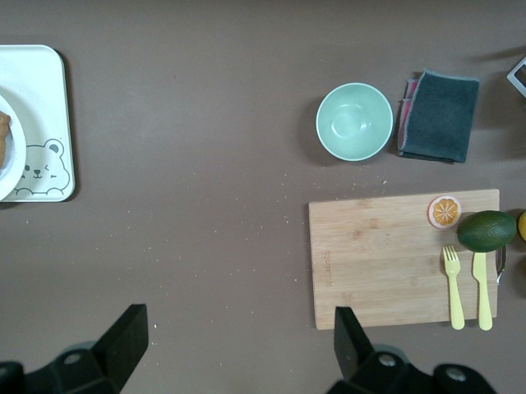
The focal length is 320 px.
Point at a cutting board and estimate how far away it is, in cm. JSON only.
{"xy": [376, 246], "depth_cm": 56.2}
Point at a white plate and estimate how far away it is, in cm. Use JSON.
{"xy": [11, 170], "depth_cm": 56.9}
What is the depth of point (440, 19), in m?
0.52
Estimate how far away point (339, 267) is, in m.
0.57
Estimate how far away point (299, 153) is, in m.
0.56
